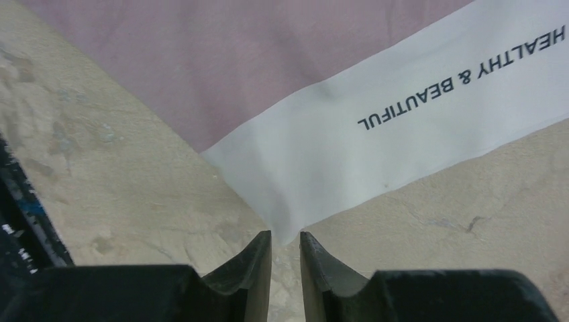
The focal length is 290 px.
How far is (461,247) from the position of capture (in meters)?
0.188

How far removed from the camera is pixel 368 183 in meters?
0.167

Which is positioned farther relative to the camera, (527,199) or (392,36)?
(527,199)

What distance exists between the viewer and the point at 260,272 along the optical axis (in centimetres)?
9.1

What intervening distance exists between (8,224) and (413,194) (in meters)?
0.240

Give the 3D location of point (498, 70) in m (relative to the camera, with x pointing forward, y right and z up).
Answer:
(0.142, 0.103, 0.047)

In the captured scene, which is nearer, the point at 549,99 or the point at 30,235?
the point at 549,99

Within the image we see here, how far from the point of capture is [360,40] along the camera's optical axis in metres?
0.135

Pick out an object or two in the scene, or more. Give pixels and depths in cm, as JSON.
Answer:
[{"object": "underwear", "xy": [201, 54], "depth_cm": 13.6}]

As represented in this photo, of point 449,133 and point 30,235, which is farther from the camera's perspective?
point 30,235

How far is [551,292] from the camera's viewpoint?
0.207 meters

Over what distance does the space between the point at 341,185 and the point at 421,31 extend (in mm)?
87

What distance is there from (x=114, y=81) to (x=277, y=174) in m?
0.094

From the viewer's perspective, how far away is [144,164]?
6.27 inches

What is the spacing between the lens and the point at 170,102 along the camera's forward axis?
145 mm

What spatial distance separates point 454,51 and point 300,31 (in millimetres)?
75

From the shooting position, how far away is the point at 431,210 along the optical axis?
0.176 meters

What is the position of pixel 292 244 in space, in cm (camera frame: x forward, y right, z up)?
(18.4, 0.2, -5.0)
